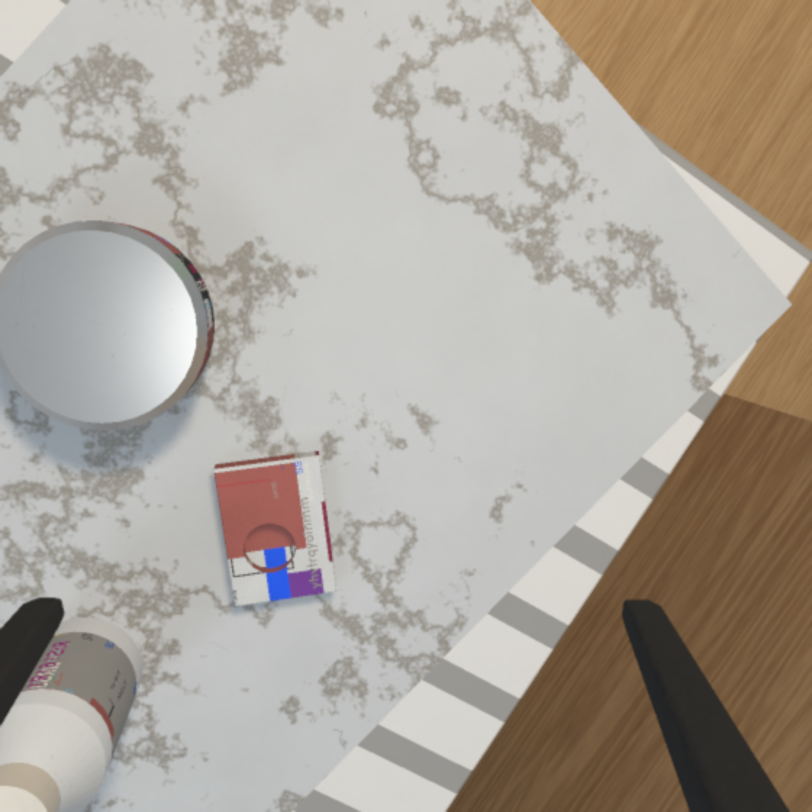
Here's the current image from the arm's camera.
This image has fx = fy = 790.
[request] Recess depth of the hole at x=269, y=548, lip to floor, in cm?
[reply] 0.6
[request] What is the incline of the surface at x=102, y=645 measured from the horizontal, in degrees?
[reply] 90
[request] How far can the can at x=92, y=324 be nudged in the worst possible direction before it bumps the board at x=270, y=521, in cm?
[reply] 3.5
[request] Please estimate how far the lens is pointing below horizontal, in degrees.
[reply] 77
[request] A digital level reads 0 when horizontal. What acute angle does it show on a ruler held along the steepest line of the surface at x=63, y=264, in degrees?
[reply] 0
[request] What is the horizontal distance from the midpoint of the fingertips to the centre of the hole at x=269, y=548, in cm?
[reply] 8.7
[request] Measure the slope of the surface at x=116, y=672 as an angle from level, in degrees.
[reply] 90
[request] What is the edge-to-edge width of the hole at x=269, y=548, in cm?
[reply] 2.4
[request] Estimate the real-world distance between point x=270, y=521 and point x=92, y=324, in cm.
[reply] 11.7
